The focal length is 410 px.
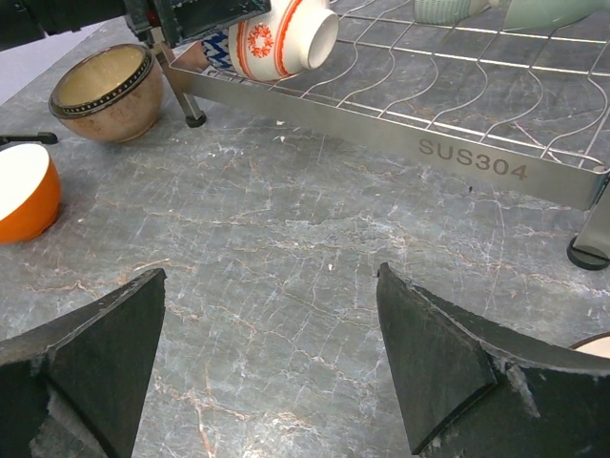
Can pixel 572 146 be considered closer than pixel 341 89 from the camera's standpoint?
Yes

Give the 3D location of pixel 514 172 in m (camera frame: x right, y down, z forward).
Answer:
(0.120, -0.033, 0.246)

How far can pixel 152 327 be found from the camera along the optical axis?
127mm

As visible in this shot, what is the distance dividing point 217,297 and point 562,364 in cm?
27.0

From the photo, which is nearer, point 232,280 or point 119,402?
point 119,402

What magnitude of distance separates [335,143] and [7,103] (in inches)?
22.12

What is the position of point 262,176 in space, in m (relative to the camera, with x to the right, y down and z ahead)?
(-0.040, -0.048, 0.379)

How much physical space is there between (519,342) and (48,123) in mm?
629

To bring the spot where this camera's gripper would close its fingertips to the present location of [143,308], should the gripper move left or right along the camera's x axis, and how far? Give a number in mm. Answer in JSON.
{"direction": "left", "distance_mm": 36}

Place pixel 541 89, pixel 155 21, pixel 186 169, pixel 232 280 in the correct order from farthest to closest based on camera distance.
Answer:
pixel 186 169 → pixel 541 89 → pixel 232 280 → pixel 155 21

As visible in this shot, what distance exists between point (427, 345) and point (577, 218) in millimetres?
240

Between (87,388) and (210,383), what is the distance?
203 mm

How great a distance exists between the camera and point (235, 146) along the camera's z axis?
1.361ft

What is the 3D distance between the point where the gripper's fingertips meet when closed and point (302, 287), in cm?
15.4

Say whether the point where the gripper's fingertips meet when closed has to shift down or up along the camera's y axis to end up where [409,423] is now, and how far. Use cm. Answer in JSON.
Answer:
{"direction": "down", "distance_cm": 3.6}

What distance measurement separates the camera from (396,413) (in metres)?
0.238

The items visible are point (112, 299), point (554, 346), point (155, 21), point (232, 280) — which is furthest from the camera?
point (232, 280)

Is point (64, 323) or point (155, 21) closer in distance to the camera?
point (64, 323)

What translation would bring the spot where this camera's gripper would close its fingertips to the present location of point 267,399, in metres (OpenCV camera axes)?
(-0.011, 0.090, 0.109)

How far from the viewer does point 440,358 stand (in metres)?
0.095

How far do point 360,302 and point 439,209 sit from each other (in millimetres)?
95

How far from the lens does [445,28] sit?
1.479 feet

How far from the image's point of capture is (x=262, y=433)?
0.246m

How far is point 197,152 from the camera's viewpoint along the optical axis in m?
0.424

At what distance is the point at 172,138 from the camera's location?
449 millimetres

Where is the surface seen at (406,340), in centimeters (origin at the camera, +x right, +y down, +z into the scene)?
(2.8, 3.1, 11.8)

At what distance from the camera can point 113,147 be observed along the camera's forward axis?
468 mm
